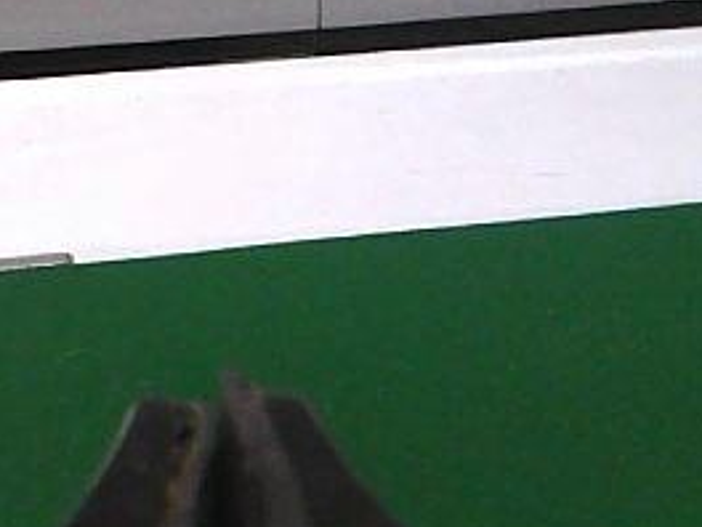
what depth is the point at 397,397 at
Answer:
37.0 cm
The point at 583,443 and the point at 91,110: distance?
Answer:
29.1 cm
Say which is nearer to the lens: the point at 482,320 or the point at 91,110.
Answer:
the point at 482,320
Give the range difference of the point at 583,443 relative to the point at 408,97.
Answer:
-21.2 cm
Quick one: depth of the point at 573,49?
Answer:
60.1 cm
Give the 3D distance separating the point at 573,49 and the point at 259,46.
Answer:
14.2 cm
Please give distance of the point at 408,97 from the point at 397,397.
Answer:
23.2 cm
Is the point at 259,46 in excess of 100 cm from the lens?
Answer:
no
